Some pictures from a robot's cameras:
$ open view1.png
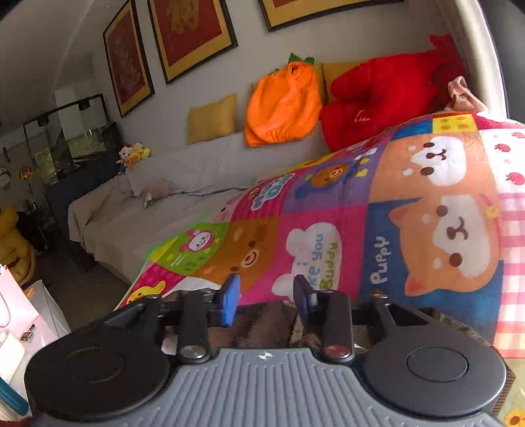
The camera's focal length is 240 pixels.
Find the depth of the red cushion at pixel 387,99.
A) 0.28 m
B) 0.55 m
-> B) 0.55 m
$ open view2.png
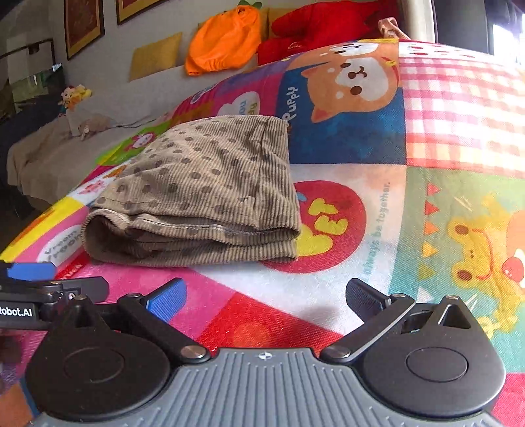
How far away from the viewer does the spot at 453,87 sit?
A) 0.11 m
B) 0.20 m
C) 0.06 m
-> B) 0.20 m
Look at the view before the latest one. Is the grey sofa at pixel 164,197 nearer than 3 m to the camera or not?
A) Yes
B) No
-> A) Yes
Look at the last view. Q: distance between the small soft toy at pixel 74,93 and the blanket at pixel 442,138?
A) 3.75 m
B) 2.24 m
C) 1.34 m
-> B) 2.24 m
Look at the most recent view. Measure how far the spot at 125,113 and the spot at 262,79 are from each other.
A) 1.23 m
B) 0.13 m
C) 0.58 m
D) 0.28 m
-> A) 1.23 m
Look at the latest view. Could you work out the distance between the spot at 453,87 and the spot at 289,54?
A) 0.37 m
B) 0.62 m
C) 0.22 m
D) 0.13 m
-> B) 0.62 m
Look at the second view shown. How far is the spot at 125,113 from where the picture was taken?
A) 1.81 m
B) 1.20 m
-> B) 1.20 m
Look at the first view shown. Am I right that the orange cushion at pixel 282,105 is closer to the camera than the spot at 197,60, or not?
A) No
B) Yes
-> B) Yes
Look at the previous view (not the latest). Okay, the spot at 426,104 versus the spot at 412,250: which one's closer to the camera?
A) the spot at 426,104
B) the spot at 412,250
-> B) the spot at 412,250
